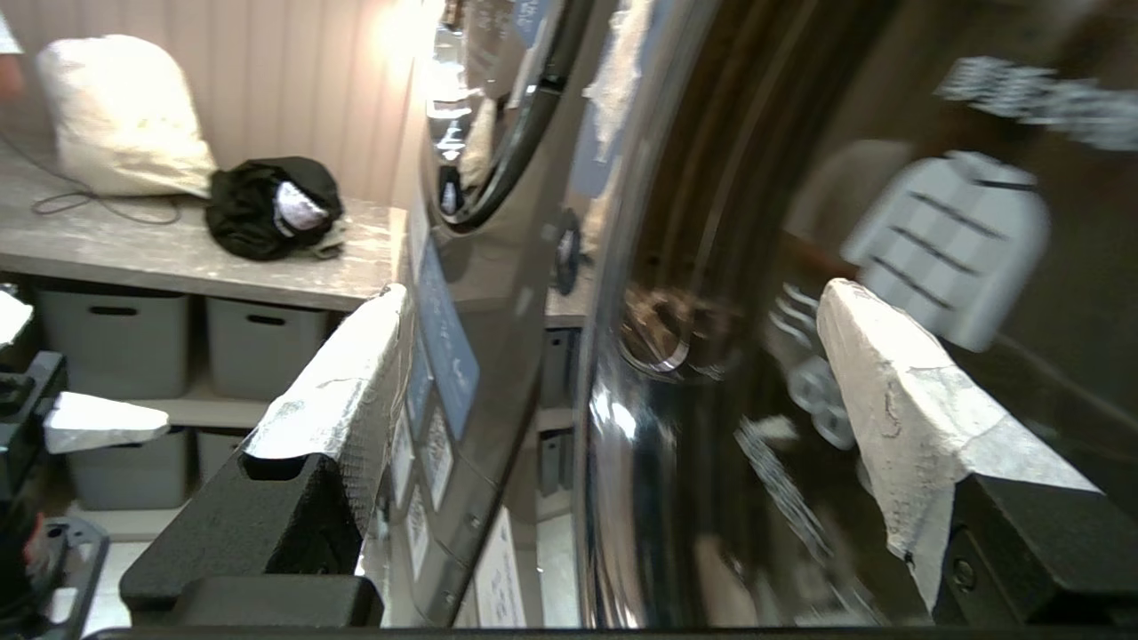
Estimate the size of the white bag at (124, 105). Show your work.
Actual size ≈ 31.6 cm
Opposite edges: (109, 35), (144, 194)
Apparent size = √((144 − 109)² + (194 − 35)²) = 163 px
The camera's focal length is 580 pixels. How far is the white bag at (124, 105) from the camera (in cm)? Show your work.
Distance from the camera = focal length × actual size / apparent size = 580 × 31.6 / 163 = 112.4 cm
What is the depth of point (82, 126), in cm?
111.7
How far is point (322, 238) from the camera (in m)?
1.23
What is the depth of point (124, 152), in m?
1.15
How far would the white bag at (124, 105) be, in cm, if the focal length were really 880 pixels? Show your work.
Distance from the camera = focal length × actual size / apparent size = 880 × 31.6 / 163 = 170.6 cm
